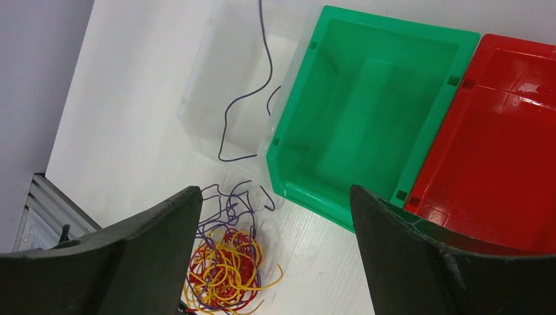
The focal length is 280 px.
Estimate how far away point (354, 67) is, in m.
0.30
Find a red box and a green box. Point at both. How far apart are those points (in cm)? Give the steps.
Red box: pixel (483, 193), depth ≈ 24.9 cm
Green box: pixel (383, 68), depth ≈ 28.9 cm
Difference in the image plane ≈ 14.4 cm
Depth difference = 28.9 − 24.9 = 4.0 cm
Total distance = √(difference in the image plane² + depth difference²) = √(14.4² + 4.0²) = 14.9 cm
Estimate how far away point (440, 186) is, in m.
0.26
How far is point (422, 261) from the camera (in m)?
0.07
